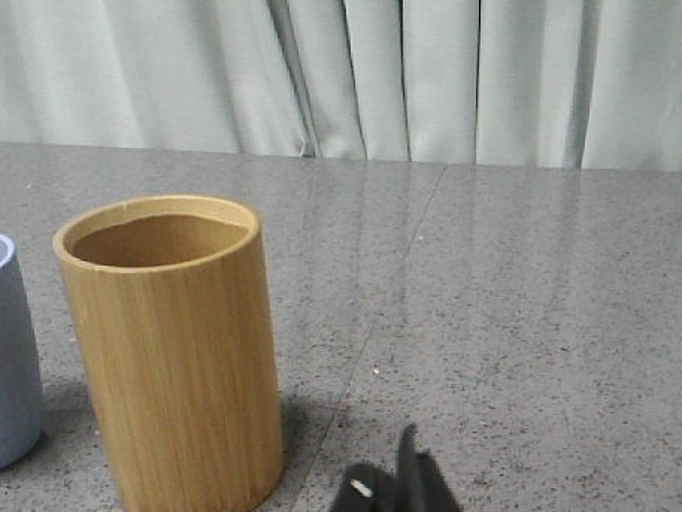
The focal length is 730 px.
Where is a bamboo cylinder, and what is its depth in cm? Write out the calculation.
Position in the image: (182, 363)
Edges: (88, 384), (274, 338)
Span in the image = √((274 − 88)² + (384 − 338)²) = 192 px
Actual span ≈ 7.8 cm
Depth = focal length × actual span / span in the image = 730 × 7.8 / 192 = 29.7 cm
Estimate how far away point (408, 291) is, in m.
0.530
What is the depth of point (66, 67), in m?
0.833
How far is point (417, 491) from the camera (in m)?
0.099
